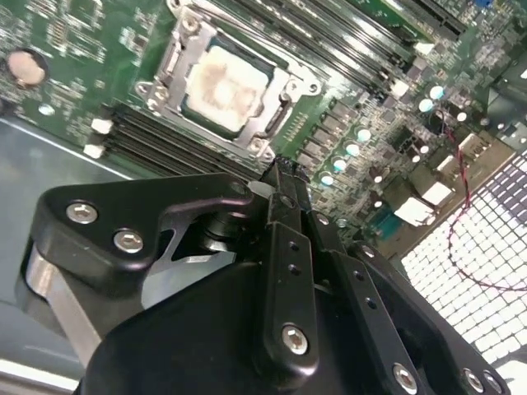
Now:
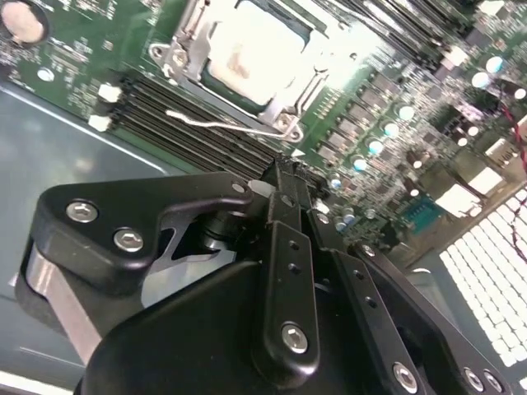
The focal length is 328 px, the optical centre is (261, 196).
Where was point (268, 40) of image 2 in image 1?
[237, 77]
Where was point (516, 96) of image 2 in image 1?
[458, 119]
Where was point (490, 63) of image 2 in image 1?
[433, 91]
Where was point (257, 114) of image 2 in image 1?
[232, 139]
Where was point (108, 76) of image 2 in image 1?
[100, 110]
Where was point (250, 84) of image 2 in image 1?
[224, 114]
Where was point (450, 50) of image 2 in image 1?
[394, 82]
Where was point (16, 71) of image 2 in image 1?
[21, 107]
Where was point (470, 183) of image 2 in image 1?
[424, 195]
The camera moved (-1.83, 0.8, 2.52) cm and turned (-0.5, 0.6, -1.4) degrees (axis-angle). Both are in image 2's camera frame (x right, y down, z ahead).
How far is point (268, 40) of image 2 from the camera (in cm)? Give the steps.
Same point in image 1: (237, 77)
Lens distortion: small
With the camera's turn undone = (237, 77) rotated by (0.5, -0.6, 1.4) degrees = (236, 73)
Disparity in y = 73 - 40 = 33 px
Pixels from centre = 73 - 196 = -123 px
Depth = (focal length * move down - pixels from centre * move ahead) / disparity = (328 * 0.8 - (-123) * 2.52) / 33 = (262.4 - (-309.96)) / 33 = 572.36 / 33 = 17.3 cm
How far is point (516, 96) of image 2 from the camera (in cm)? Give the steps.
Same point in image 1: (458, 119)
Lens distortion: small
With the camera's turn undone = (458, 119) rotated by (0.5, -0.6, 1.4) degrees = (456, 121)
Disparity in x = 456 - 516 = -60 px
Pixels from centre = 456 - 261 = 195 px
Depth = (focal length * move right - pixels from centre * move ahead) / disparity = (328 * (-1.83) - 195 * 2.52) / (-60) = (-600.24 - 491.4) / (-60) = -1091.64 / (-60) = 18.2 cm
